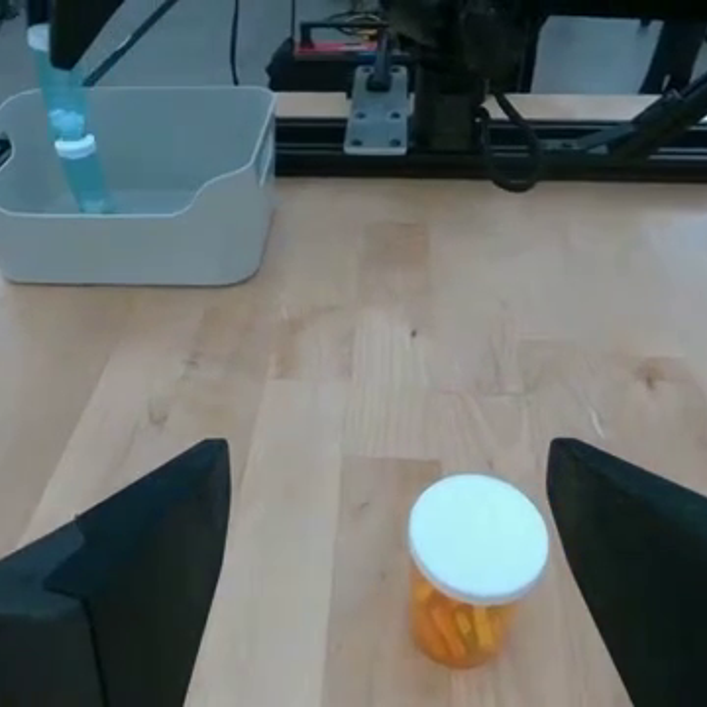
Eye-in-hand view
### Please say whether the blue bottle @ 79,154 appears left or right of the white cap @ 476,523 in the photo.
left

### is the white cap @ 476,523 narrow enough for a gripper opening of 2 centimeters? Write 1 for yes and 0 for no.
0

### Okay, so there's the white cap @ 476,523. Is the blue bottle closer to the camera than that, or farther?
farther

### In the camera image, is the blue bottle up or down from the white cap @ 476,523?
up

